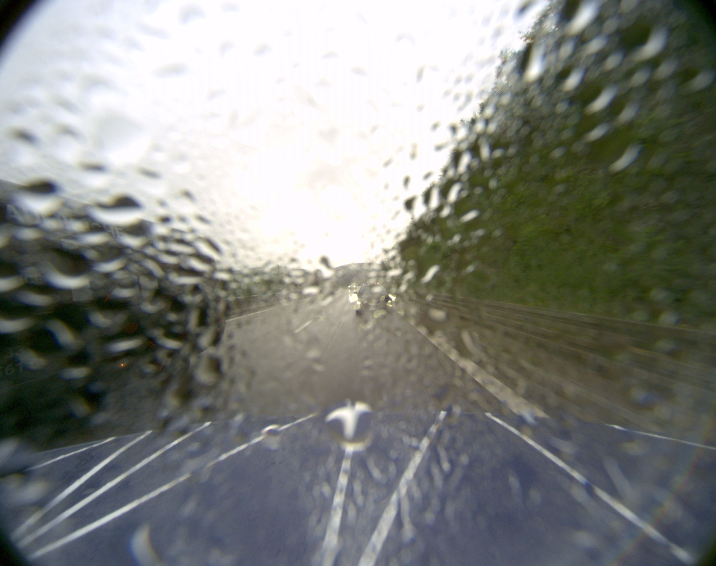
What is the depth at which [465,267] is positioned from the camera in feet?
49.7

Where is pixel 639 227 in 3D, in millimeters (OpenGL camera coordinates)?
(8233, 1700, -7388)

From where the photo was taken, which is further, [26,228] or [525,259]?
[525,259]

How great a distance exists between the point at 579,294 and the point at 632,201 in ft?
11.5

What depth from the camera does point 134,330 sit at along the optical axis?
3.25 metres

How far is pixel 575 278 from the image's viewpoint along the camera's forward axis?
726 centimetres

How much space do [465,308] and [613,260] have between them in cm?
371

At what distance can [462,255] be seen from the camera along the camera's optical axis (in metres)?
16.7

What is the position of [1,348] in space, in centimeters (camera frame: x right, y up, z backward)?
(-287, -51, -202)

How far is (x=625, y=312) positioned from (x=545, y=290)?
7.75 feet

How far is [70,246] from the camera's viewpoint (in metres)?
2.69

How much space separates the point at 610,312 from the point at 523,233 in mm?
4682

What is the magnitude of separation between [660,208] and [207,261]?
11.6 meters

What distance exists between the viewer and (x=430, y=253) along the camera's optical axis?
23351 mm

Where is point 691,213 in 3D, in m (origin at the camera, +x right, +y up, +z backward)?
(8.40, 1.83, -6.35)

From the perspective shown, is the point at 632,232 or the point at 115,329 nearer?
the point at 115,329

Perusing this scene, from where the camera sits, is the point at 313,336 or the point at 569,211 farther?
the point at 569,211

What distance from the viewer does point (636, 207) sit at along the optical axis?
7.45 metres

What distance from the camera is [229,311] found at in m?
14.3

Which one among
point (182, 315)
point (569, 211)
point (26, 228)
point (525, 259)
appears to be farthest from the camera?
point (525, 259)

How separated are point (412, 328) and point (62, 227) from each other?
8146 millimetres

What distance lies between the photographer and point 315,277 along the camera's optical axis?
230 ft

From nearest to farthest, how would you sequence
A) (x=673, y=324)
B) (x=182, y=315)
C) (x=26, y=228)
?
(x=26, y=228)
(x=182, y=315)
(x=673, y=324)
